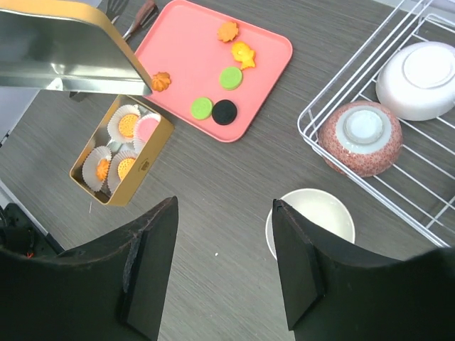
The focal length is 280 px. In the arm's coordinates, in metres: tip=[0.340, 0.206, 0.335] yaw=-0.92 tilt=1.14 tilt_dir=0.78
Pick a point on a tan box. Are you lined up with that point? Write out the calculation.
Tan box: pixel (126, 188)
Where the gripper would land, going straight down: (279, 229)
Gap right in the picture ≈ -0.271 m
Gap up in the picture ≈ 0.073 m
Picture right, in the arm's axes = (cos(yaw), sin(yaw)) = (cos(-0.92), sin(-0.92)) = (0.606, -0.796)
Picture up, in the arm's axes = (-sin(yaw), cos(yaw)) = (0.796, 0.606)
Move = gap right · picture right + gap up · picture up = -0.271 · (0.606, -0.796) + 0.073 · (0.796, 0.606) = (-0.106, 0.260) m
Target = tip + move = (0.340, 0.206) + (-0.106, 0.260) = (0.234, 0.466) m
Distance to move = √((-0.106)² + 0.260²) = 0.281 m
Lined up (within 0.02 m)? 0.281 ≥ 0.02, so no
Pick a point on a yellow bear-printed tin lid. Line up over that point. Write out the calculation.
Yellow bear-printed tin lid: pixel (60, 45)
Where the gripper would land, going straight down: (279, 229)
Gap right in the picture ≈ -0.113 m
Gap up in the picture ≈ 0.110 m
Picture right, in the arm's axes = (cos(yaw), sin(yaw)) = (cos(-0.92), sin(-0.92)) = (0.606, -0.796)
Picture up, in the arm's axes = (-sin(yaw), cos(yaw)) = (0.796, 0.606)
Move = gap right · picture right + gap up · picture up = -0.113 · (0.606, -0.796) + 0.110 · (0.796, 0.606) = (0.019, 0.157) m
Target = tip + move = (0.340, 0.206) + (0.019, 0.157) = (0.359, 0.363) m
Distance to move = √(0.019² + 0.157²) = 0.158 m
Lined up already (within 0.02 m)? 0.158 ≥ 0.02, so no
